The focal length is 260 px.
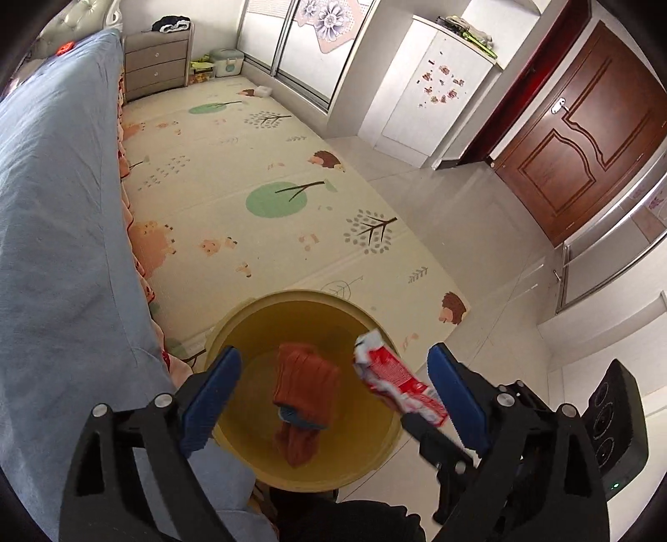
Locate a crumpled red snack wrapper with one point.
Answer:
[396,382]

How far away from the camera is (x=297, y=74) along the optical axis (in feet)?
3.364

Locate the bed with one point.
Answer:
(54,209)

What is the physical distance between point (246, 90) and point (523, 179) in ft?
7.141

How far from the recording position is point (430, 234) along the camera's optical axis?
994 millimetres

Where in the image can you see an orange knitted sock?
(307, 384)

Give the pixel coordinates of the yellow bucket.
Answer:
(259, 309)

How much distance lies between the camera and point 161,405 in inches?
2.56

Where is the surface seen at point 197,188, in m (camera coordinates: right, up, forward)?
(-0.448, 0.296, 0.716)

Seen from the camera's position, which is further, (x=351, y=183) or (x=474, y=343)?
(x=351, y=183)

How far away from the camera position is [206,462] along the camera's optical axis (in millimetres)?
162

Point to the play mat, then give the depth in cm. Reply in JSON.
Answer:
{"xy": [250, 167], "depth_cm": 83.3}

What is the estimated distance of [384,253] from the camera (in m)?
0.832

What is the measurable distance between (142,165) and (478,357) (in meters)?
1.413

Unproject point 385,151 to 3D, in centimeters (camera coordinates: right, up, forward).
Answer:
(25.7, 65.2, 117.8)

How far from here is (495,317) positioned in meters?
0.909

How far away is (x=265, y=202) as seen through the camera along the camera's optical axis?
776mm

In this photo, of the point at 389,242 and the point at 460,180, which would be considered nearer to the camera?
the point at 389,242

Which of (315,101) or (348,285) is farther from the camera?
(315,101)

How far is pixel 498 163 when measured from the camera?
5.632 feet

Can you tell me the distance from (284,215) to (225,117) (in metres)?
0.684

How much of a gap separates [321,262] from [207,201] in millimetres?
406
